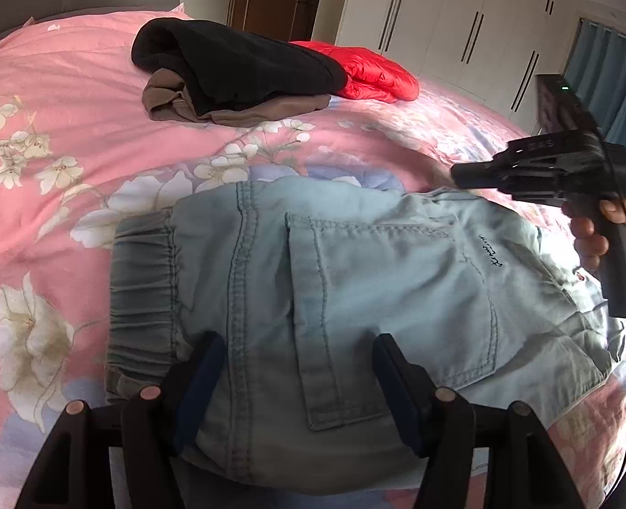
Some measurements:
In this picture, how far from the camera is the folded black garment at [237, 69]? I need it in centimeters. 25.7cm.
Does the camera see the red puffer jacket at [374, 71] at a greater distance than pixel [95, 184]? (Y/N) Y.
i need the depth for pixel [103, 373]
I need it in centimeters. 8.9cm.
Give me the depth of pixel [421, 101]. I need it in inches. 21.5in.
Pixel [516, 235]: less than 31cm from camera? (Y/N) Y.
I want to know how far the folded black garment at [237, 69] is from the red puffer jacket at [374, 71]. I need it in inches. 10.7in.
